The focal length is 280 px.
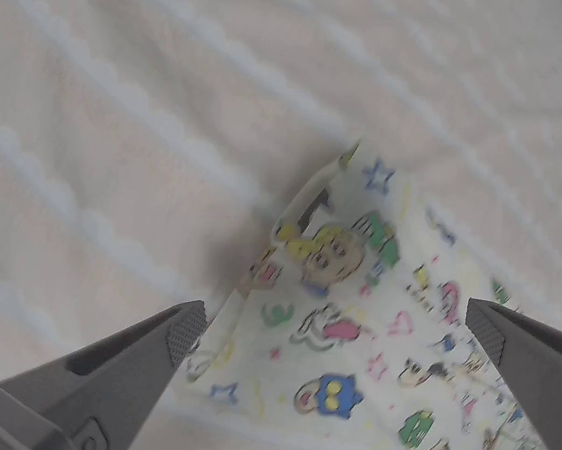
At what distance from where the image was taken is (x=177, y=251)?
176mm

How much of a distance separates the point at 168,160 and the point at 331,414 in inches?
8.52

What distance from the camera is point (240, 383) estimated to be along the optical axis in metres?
0.174

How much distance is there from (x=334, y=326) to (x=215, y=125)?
0.158 meters

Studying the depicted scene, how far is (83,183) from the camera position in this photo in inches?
6.24

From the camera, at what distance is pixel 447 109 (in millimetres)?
225

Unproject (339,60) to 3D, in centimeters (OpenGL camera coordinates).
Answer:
(4.4, 13.2, -19.6)

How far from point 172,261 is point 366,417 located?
0.195 metres

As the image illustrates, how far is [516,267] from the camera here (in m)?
0.261

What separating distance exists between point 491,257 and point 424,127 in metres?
0.160

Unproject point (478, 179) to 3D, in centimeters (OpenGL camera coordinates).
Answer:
(20.1, 4.0, -23.8)

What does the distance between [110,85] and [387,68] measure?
219mm

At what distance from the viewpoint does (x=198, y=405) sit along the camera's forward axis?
0.179 meters

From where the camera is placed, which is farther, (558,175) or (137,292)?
(558,175)

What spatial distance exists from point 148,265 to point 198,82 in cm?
12.1

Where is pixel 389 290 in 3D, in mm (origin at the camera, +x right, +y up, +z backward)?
(79, -51, -199)

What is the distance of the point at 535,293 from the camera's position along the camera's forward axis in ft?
0.910

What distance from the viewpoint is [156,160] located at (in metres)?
0.168

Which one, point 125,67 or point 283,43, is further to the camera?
point 283,43

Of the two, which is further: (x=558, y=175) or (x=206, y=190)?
(x=558, y=175)

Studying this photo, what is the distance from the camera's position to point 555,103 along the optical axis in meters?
0.300

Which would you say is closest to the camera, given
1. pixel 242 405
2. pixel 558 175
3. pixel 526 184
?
pixel 242 405

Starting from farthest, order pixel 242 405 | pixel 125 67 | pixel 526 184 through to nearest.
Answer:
1. pixel 526 184
2. pixel 242 405
3. pixel 125 67
